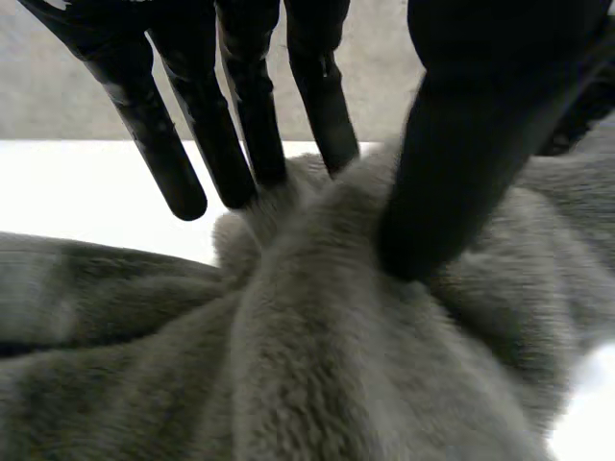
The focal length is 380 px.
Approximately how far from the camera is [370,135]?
79.3 cm

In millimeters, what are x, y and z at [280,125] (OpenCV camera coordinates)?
(-54, -208, 724)

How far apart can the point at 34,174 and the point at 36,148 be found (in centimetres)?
12.9

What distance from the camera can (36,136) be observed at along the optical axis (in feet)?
1.99

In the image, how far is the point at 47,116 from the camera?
23.60 inches

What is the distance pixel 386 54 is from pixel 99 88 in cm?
52.2

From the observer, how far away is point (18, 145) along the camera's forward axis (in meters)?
0.57

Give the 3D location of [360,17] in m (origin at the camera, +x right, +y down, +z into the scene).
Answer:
(0.097, -0.399, 0.691)

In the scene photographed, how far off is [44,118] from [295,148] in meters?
0.41

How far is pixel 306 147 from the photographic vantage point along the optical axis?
0.71 meters

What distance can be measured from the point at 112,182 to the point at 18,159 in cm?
16.2

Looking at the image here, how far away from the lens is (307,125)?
0.74m

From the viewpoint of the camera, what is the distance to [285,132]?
732mm

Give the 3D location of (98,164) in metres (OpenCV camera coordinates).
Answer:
(-0.290, -0.095, 0.517)

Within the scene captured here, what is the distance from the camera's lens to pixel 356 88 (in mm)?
743

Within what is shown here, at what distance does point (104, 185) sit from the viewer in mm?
459
